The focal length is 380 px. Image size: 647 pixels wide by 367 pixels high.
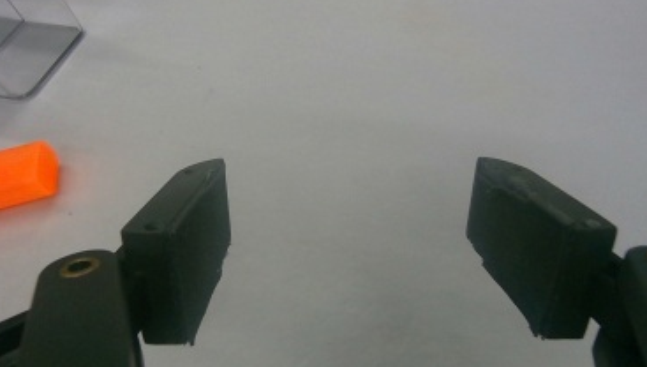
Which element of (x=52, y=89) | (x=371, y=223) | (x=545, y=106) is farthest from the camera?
(x=52, y=89)

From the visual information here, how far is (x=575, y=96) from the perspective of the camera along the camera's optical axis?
17.7 cm

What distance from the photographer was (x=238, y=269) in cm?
14.0

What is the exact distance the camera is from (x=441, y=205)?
15.0 cm

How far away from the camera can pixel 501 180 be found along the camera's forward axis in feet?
0.285

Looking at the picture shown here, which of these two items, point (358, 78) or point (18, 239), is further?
point (358, 78)

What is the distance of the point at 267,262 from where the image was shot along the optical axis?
0.141 meters

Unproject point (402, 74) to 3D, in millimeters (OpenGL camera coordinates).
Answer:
(39, 54, -190)

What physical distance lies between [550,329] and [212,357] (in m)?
0.099

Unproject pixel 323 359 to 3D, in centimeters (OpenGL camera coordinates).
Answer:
(0.0, -5.6, -12.2)

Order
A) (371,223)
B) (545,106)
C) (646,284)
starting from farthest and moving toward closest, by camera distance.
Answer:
(545,106), (371,223), (646,284)

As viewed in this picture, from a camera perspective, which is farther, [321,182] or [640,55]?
[640,55]

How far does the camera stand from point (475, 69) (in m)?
0.189

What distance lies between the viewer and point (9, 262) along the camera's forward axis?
0.146m

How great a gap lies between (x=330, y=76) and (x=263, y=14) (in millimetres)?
66

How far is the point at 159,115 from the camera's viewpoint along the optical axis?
183 millimetres

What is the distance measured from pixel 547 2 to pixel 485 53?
0.195 ft

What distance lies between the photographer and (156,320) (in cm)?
6.9

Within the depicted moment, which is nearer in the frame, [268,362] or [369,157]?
[268,362]

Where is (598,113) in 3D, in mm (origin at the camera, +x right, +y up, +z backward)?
(123, 31, -171)

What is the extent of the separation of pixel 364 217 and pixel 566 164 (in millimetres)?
88

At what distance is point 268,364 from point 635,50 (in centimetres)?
22.4

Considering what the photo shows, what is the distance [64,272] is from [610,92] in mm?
218
